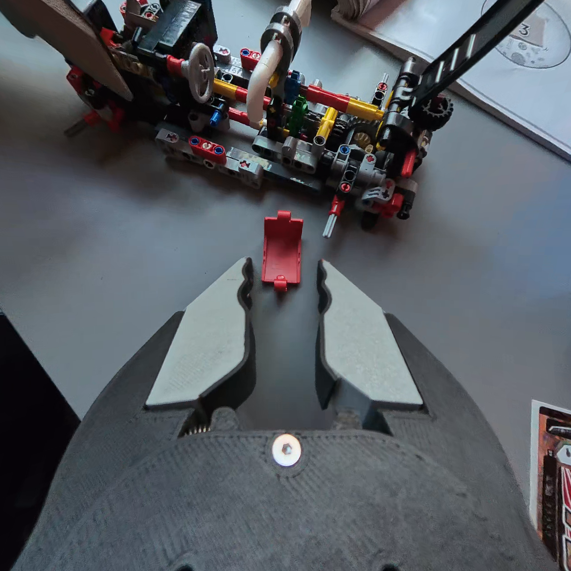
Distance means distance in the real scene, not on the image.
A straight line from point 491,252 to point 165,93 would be 9 inches long.
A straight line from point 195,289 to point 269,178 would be 3 inches long.
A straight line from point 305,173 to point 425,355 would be 5 inches long.
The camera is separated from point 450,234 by 6 inches.
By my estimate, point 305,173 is 6 inches from the camera.
